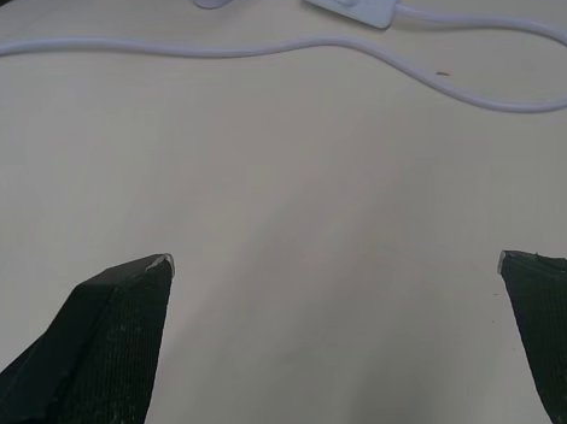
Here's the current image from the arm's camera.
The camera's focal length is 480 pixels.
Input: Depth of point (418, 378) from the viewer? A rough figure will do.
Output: It's roughly 16 cm from the lens.
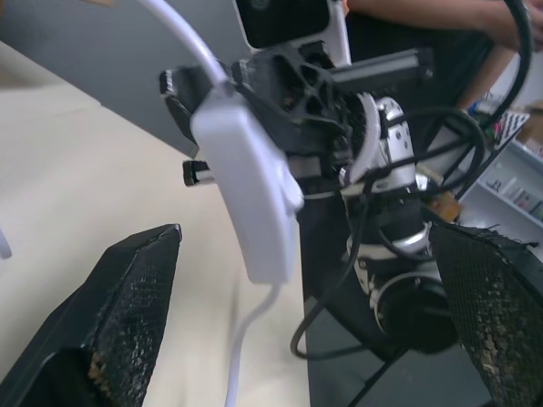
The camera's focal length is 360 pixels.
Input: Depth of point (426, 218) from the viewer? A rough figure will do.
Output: It's roughly 29 cm from the lens.
